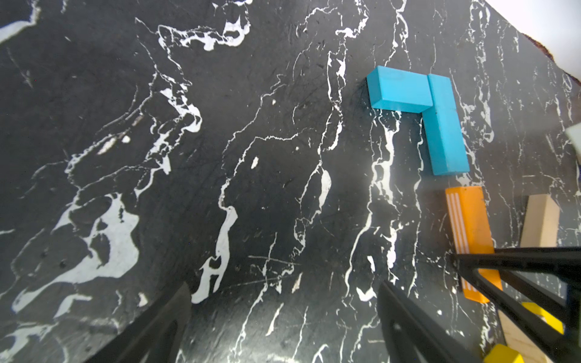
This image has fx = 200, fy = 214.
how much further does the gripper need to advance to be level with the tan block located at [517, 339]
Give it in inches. 1.4 in.
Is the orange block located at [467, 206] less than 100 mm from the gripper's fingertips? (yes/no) No.
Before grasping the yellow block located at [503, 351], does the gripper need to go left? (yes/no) No.
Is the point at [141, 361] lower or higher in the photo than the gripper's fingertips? Lower.
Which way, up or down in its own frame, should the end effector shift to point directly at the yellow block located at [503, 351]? Down.
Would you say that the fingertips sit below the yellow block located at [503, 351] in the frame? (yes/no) No.
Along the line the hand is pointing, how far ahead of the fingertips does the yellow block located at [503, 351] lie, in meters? 0.028 m.
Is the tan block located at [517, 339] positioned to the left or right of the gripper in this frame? Right.
